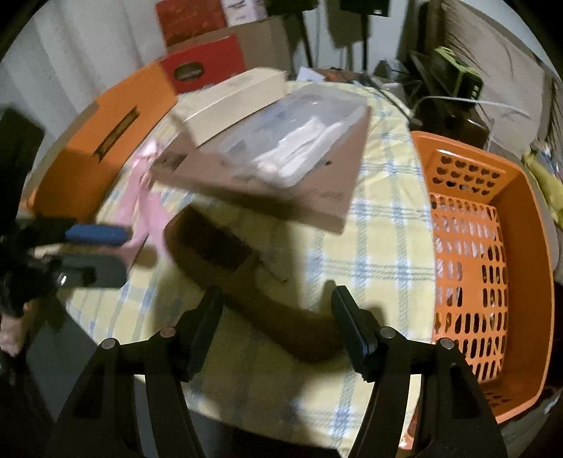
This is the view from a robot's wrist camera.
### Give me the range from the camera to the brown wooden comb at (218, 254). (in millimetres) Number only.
145

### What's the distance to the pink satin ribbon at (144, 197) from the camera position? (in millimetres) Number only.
195

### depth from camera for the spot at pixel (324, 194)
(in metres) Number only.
0.134

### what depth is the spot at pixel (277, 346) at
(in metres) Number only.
0.113

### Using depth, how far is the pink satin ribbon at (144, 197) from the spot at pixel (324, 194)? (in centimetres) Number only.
18.0

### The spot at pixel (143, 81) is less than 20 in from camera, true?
yes

